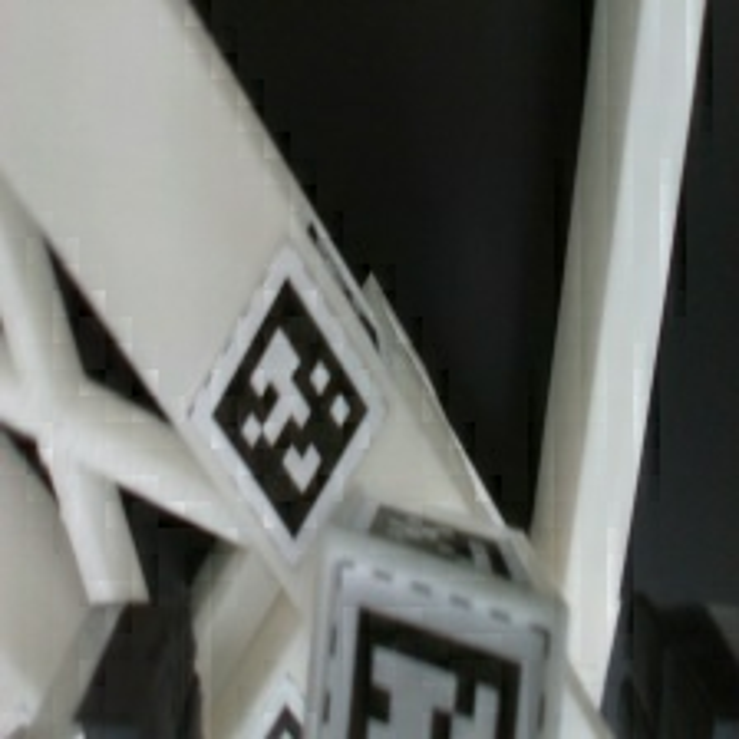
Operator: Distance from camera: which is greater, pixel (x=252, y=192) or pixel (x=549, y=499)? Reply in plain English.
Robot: Comparing pixel (x=549, y=499) and pixel (x=252, y=192), the more distant object is pixel (x=549, y=499).
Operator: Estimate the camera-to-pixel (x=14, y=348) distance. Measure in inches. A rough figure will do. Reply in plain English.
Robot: In this image, the depth of pixel (x=14, y=348) is roughly 4 inches.
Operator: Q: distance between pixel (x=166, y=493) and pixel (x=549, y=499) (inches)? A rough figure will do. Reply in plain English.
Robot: In the real scene, pixel (x=166, y=493) and pixel (x=549, y=499) are separated by 6 inches, point to point.
